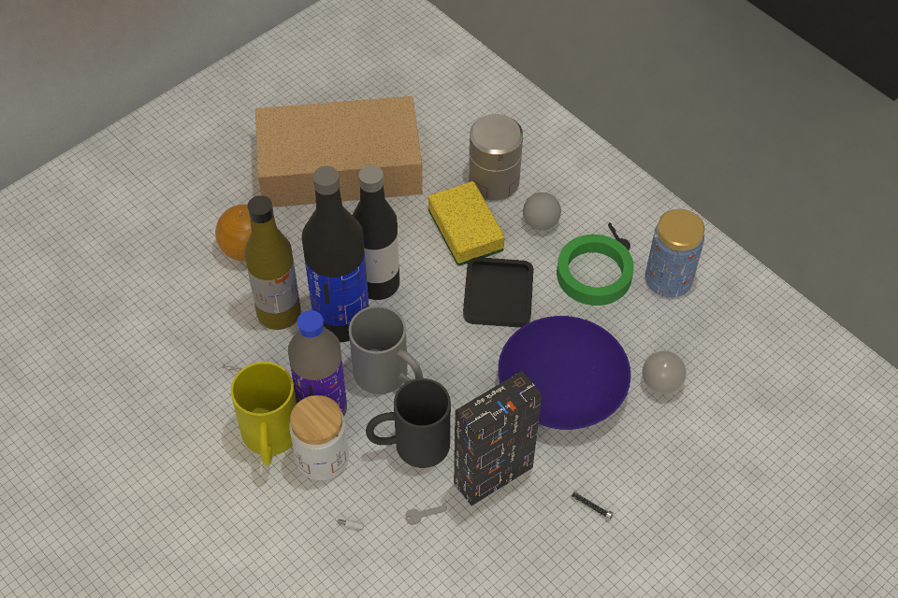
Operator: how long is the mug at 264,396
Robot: 12cm
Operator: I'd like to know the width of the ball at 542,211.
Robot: 5cm
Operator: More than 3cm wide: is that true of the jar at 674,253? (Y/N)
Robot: Y
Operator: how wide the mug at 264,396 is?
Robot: 7cm
